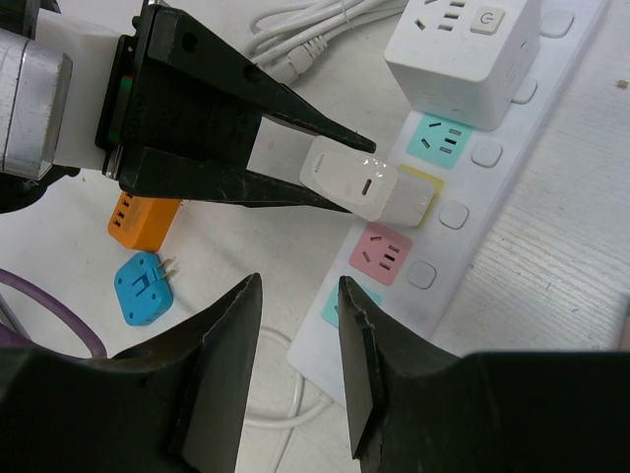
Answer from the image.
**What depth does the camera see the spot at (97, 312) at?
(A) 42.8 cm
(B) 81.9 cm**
(A) 42.8 cm

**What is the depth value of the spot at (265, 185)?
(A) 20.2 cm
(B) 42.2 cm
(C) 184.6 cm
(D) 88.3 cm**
(A) 20.2 cm

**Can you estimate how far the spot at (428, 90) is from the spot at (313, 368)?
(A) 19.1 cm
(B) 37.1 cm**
(A) 19.1 cm

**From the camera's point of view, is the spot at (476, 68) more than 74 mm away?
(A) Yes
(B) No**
(A) Yes

